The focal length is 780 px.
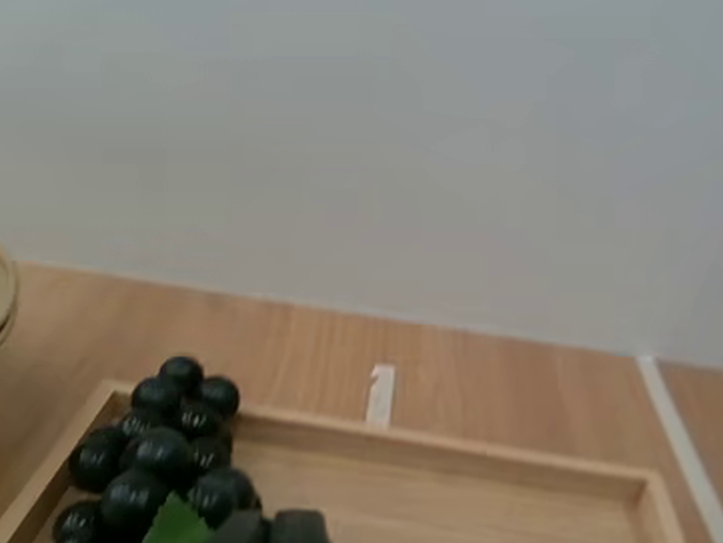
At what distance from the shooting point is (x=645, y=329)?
0.487m

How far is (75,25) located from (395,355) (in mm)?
260

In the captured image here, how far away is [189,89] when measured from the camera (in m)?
0.454

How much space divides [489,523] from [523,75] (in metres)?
0.243

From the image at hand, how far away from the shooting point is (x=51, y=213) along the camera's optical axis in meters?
0.494

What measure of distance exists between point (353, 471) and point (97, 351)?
16.8 cm

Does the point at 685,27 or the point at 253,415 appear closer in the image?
the point at 253,415

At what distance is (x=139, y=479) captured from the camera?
24.1 cm

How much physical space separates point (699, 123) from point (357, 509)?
0.285 m

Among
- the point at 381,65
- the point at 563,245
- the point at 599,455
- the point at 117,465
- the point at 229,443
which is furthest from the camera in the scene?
the point at 563,245

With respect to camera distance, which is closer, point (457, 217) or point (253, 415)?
point (253, 415)

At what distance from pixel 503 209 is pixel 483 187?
0.72 inches

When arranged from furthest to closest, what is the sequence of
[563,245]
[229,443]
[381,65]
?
[563,245], [381,65], [229,443]

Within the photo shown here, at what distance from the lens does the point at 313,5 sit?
1.403 ft

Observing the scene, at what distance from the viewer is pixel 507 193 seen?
461mm

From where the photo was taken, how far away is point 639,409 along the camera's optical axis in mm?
436

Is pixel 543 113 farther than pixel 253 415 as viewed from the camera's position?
Yes

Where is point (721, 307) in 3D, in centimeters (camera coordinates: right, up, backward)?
(22.3, -2.2, -47.7)

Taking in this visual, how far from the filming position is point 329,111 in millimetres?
451

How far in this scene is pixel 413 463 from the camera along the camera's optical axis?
34.9 cm

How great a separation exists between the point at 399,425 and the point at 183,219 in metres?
0.195

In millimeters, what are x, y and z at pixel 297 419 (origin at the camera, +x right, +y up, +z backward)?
(-29, -68, -350)

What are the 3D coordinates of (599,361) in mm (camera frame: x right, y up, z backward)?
(149, -57, -482)
